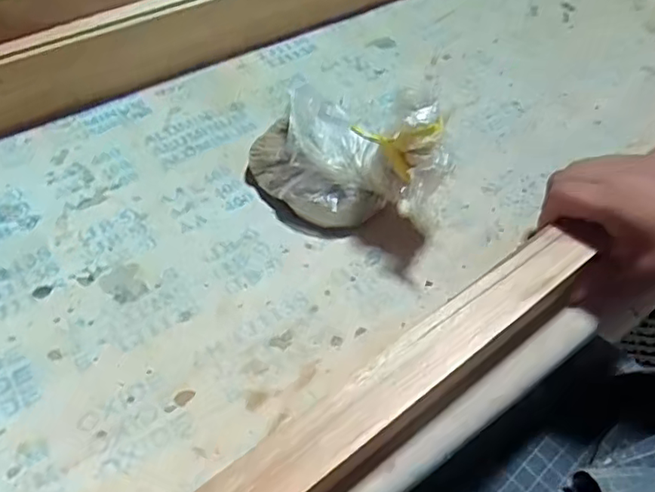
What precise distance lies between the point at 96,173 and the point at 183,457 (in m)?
0.263

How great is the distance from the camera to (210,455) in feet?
1.132

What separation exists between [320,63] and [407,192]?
25.6 cm

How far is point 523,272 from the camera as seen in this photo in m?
0.377

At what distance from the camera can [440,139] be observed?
0.387 meters

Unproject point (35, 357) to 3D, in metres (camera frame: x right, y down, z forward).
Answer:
(-0.193, 0.074, 0.384)

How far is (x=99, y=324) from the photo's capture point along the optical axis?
1.314 feet

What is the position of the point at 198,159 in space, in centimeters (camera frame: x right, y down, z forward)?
(-11.3, -7.6, 50.7)

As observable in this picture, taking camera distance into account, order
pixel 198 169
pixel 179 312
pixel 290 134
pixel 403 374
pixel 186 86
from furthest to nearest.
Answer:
pixel 186 86, pixel 198 169, pixel 290 134, pixel 179 312, pixel 403 374

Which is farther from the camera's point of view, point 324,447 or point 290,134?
point 290,134

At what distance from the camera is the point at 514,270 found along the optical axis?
37.7cm

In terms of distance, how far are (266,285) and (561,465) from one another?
11.18 inches

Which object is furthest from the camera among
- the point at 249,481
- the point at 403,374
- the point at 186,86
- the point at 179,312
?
the point at 186,86

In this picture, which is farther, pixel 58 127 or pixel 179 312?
pixel 58 127

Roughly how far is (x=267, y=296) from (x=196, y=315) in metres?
0.051

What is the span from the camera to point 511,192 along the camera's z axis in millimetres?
481

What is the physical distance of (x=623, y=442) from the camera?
1.531 feet

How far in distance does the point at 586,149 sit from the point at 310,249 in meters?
0.281

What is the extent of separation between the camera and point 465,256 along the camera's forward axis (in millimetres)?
440

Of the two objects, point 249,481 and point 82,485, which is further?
point 82,485

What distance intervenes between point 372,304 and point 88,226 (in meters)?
0.231

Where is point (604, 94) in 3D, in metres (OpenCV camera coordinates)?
(0.272, -0.149, 0.571)

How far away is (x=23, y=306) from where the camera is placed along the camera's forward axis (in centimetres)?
41.0
